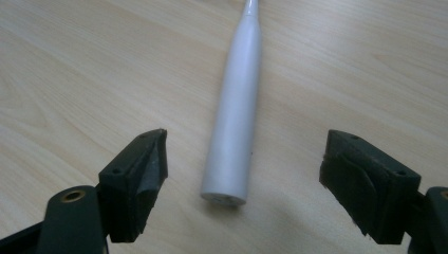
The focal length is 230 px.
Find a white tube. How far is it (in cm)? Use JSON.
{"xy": [226, 175], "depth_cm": 12.8}
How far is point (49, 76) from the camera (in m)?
0.191
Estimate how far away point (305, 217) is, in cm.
13.6
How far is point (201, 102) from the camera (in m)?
0.176
